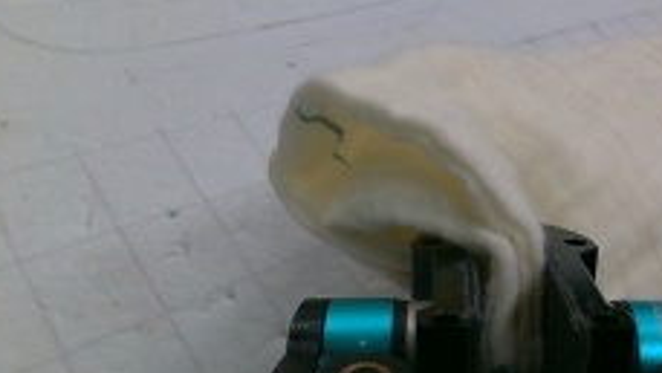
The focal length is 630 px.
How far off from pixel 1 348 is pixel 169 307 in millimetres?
30

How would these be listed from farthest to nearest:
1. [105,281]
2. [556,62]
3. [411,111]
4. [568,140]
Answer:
[556,62] > [568,140] > [105,281] > [411,111]

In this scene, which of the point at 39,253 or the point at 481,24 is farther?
the point at 481,24

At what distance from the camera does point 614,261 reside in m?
0.144

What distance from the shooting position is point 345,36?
0.694 feet

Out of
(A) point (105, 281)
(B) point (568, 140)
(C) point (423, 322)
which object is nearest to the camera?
(C) point (423, 322)

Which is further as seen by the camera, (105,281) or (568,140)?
(568,140)

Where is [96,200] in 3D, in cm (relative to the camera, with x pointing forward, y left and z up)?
(15.2, 5.2, -0.4)

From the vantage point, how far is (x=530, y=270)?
95 millimetres

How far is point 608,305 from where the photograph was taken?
75 mm

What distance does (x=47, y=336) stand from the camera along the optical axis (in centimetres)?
12.8

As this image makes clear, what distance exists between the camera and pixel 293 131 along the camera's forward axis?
0.123 metres

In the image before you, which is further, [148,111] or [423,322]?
[148,111]

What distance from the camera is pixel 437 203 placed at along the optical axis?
105 mm

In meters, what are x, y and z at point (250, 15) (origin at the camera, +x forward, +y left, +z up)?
(0.209, 0.024, 0.053)

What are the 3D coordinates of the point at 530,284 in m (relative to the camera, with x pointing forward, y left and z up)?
(0.094, -0.031, -0.015)

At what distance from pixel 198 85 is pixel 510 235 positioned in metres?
0.113

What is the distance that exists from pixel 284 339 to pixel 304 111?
0.049 meters

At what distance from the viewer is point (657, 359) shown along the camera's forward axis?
71 millimetres

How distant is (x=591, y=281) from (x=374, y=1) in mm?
166

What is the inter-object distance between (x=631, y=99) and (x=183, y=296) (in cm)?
14.4

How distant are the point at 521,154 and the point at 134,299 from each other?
9.2cm

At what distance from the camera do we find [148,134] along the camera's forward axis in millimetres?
168
